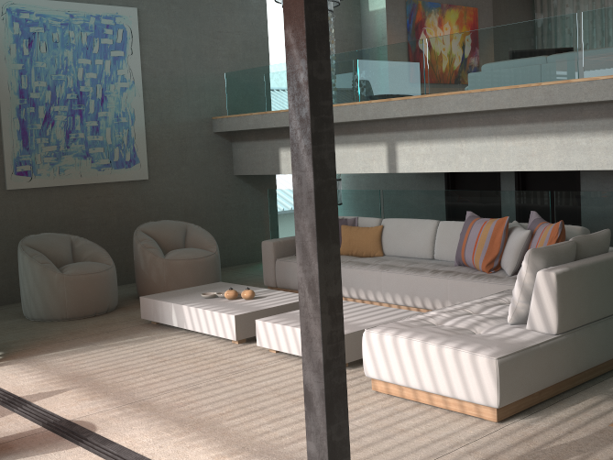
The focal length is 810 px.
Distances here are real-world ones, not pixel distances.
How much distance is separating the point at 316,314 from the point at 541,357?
1.93 metres

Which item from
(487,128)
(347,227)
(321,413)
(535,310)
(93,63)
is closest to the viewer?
(321,413)

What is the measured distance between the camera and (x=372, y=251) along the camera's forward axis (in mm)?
8126

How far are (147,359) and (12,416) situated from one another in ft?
4.17

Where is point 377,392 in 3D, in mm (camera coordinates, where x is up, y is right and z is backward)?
(-999, 440, -5007)

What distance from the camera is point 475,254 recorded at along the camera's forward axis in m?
6.84

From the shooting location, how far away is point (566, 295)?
4.67m

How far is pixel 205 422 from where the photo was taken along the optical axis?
4637 mm

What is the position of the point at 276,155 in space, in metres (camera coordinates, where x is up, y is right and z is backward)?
(0.93, -0.37, -10.02)

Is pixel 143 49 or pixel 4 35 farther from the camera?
pixel 143 49

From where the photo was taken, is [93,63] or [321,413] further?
[93,63]

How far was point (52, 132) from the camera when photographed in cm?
900

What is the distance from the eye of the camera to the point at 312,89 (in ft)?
9.88

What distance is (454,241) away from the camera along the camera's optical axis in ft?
24.6

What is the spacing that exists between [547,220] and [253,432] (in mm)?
4463

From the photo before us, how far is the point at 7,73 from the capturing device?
8642mm

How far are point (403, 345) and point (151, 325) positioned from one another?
3.26 meters

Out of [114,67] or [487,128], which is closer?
[487,128]

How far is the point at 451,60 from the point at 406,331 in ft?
12.4

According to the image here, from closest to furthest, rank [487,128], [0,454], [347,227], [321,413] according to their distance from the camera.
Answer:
[321,413], [0,454], [487,128], [347,227]

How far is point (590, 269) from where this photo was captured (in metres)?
4.85

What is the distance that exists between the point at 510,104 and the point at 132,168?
15.4 feet

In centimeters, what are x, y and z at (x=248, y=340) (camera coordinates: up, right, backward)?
(-89, -46, -656)
